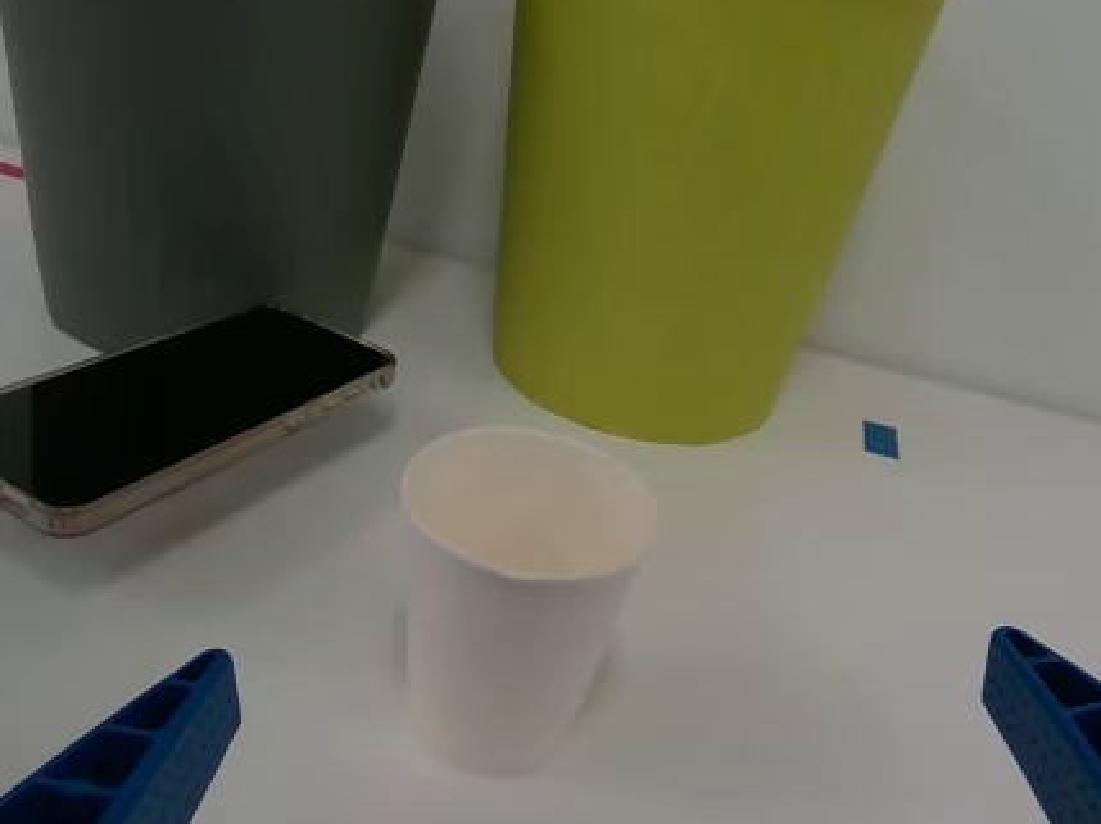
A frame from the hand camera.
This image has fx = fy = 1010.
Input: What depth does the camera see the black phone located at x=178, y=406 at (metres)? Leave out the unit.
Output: 0.363
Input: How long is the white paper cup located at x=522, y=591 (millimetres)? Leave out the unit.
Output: 99
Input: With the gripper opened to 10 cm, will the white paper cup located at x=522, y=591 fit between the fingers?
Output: yes
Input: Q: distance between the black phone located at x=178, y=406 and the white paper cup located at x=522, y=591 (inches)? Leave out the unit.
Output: 7.1
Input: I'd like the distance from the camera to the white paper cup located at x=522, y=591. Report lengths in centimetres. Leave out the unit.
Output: 25.1
